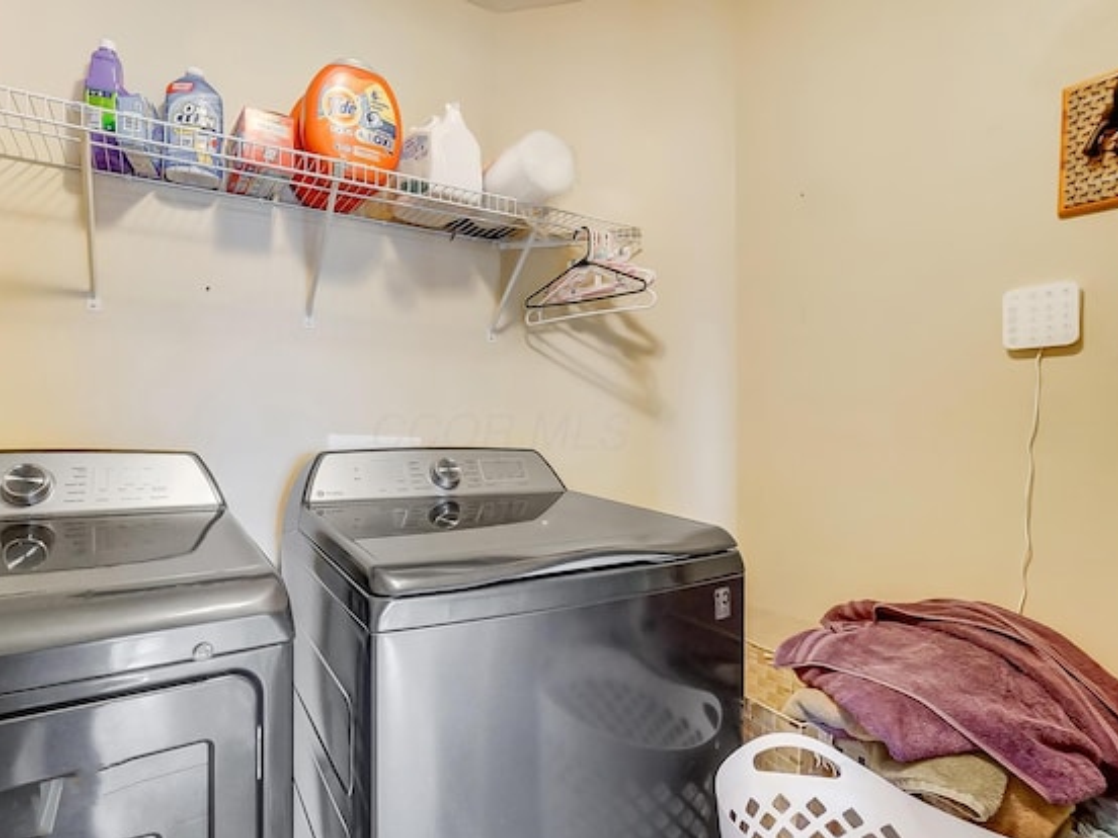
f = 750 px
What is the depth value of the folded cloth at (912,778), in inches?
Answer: Approximately 40.6 in
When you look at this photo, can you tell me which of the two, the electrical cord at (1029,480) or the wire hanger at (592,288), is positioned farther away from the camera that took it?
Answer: The wire hanger
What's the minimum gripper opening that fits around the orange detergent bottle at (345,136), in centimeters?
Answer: Approximately 18.4 cm
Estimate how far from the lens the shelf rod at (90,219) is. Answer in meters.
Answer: Approximately 1.249 m
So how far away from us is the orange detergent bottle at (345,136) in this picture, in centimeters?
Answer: Approximately 129.5 cm
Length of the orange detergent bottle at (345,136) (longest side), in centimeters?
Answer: Approximately 26.3 cm
